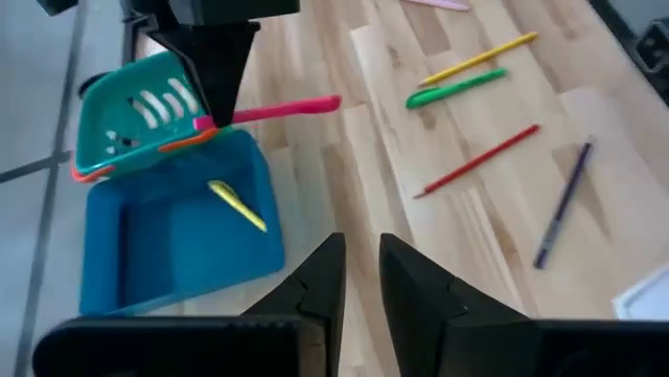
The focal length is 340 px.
(1) Suppose the blue bin at <175, 247> gets bumped leftward in the photo. Does that move it toward the centre?
Solution: no
(2) Which side edge of the image, right or left, would the blue bin at <175, 247> reach if pushed sideways along the longest route out?
Solution: right
